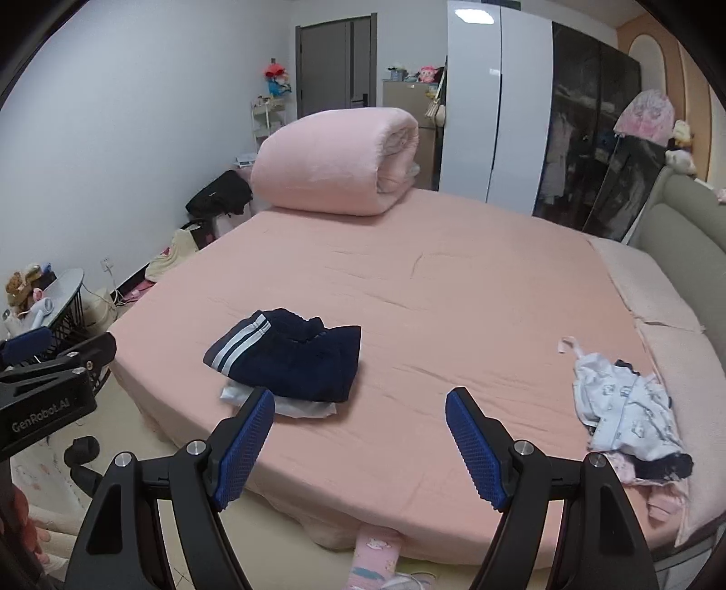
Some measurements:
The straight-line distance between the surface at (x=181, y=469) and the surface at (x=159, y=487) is 1.2 cm.
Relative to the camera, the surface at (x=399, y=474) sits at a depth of 37.0 cm.
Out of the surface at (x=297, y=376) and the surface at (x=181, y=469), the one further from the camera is the surface at (x=297, y=376).
